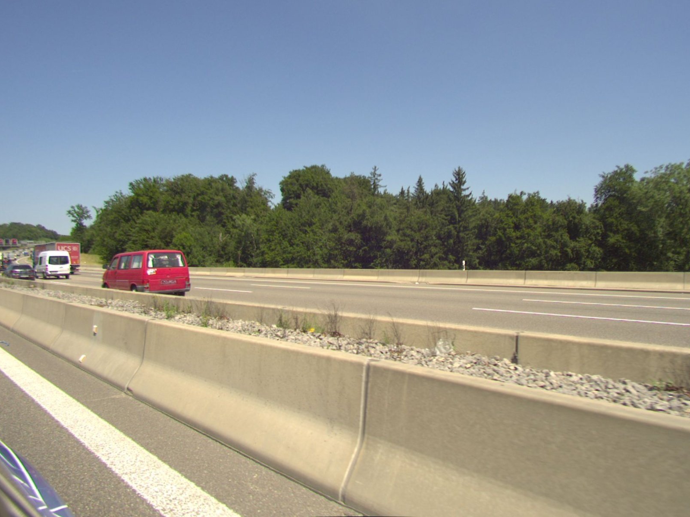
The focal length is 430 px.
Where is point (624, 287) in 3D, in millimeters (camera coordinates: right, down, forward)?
(13133, 1326, 19632)

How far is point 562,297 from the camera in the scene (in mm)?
16191

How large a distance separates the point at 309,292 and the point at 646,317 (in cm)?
1426

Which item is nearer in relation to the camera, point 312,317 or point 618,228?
point 312,317

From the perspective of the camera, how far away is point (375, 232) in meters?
78.7

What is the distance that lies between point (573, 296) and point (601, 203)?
69959mm

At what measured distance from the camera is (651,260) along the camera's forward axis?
216ft

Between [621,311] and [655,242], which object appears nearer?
[621,311]

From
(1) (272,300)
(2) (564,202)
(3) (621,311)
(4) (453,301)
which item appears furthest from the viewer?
(2) (564,202)

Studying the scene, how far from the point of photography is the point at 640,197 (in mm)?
68019

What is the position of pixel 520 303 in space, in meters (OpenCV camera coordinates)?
(6.02, 1.49, 14.43)

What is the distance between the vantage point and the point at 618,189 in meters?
70.4

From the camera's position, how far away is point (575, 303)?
1392 cm

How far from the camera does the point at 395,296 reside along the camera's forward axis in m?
18.3

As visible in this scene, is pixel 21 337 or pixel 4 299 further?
pixel 4 299

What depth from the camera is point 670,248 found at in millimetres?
64219

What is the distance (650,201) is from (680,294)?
57558 mm

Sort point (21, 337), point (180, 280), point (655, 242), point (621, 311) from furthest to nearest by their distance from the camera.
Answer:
1. point (655, 242)
2. point (180, 280)
3. point (621, 311)
4. point (21, 337)

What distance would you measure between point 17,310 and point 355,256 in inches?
2758

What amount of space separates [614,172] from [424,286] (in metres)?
63.4

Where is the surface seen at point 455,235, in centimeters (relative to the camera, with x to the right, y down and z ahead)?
(2046, -413, 7873)

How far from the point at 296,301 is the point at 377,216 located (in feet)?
210

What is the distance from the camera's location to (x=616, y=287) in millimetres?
19780
